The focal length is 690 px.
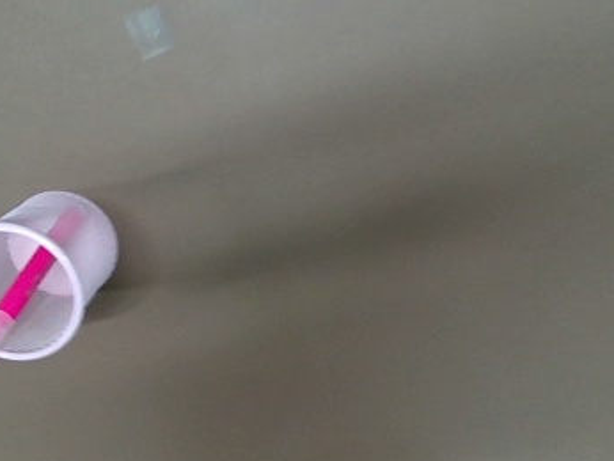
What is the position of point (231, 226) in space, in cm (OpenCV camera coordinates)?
(-5.5, -0.3, 49.4)

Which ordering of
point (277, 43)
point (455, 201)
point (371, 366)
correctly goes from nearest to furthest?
point (277, 43)
point (455, 201)
point (371, 366)

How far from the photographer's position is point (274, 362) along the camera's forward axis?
52.8 cm

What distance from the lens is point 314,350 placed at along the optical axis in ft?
1.722

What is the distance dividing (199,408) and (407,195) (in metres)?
0.234

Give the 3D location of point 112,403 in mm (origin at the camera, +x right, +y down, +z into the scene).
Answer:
(-157, 140, 540)

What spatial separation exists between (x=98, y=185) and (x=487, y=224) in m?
0.277

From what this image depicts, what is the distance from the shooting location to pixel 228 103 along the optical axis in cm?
46.6

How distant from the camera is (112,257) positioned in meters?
0.491

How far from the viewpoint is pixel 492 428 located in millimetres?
546

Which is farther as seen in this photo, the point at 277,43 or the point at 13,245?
the point at 13,245

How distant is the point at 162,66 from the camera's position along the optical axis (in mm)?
458

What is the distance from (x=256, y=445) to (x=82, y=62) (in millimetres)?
322

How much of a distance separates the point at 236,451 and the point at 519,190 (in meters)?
0.299

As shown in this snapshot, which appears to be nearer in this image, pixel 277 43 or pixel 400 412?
pixel 277 43

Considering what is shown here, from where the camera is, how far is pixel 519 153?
478mm

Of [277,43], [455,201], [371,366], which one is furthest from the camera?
[371,366]

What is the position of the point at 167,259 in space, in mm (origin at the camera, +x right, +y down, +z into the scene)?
(-103, 22, 502)

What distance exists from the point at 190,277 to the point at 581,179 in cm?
28.3

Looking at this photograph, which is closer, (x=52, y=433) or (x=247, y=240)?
(x=247, y=240)

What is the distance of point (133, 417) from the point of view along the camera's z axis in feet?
1.785

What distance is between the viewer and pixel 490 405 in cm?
54.0

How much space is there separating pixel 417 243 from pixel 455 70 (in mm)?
122
